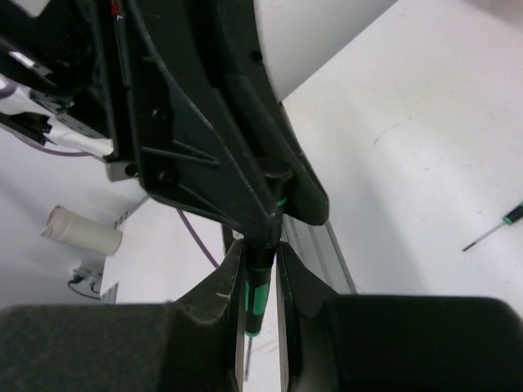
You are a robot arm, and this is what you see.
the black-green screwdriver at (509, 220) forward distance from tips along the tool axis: 0.111 m.
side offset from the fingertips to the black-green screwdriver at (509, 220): Right 0.247 m.
